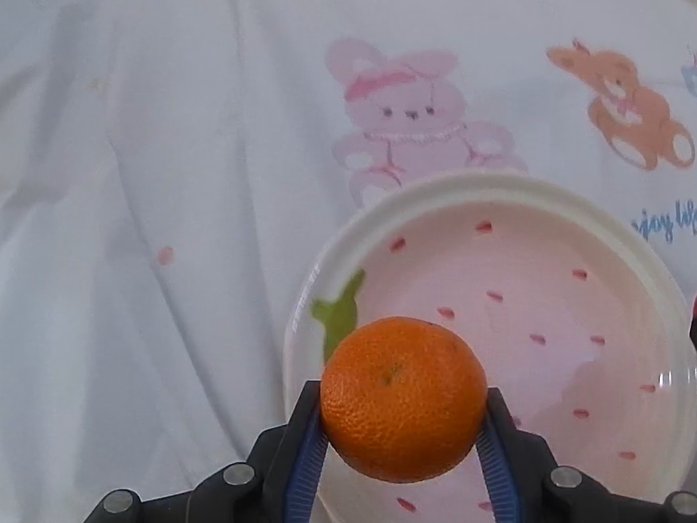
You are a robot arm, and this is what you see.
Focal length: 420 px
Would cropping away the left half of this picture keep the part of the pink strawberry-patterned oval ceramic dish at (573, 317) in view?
yes

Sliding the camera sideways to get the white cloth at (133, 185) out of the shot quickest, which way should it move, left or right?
right

